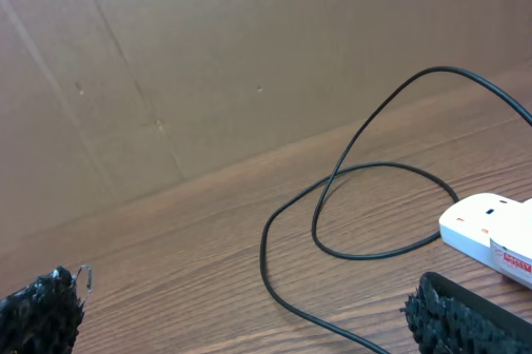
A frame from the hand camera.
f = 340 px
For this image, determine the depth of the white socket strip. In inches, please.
around 9 in
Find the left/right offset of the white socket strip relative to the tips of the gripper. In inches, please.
right by 7 in
